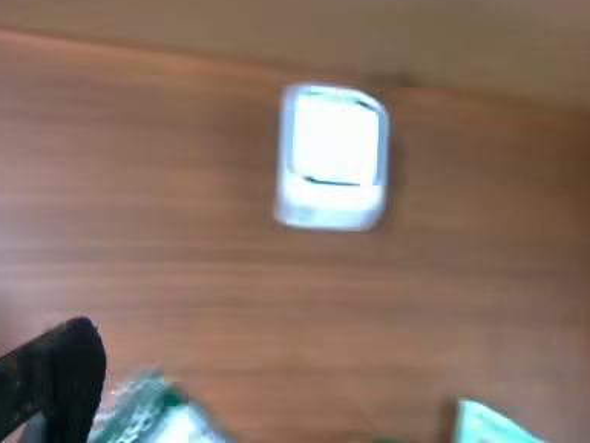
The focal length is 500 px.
[request] Give me the fingertip distance to the white barcode scanner.
[reply] 37.4 centimeters.
